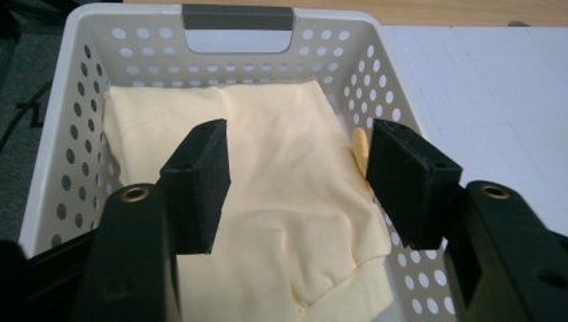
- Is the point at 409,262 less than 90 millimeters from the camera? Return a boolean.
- False
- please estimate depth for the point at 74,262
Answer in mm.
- Around 70 millimeters.
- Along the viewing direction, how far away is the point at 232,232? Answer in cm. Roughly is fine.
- 17 centimeters.
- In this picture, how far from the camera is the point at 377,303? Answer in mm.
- Looks like 164 millimeters.
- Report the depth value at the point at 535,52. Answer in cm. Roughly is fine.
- The depth is 38 centimeters.
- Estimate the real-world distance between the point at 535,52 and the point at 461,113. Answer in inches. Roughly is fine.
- Around 7 inches, point to point.
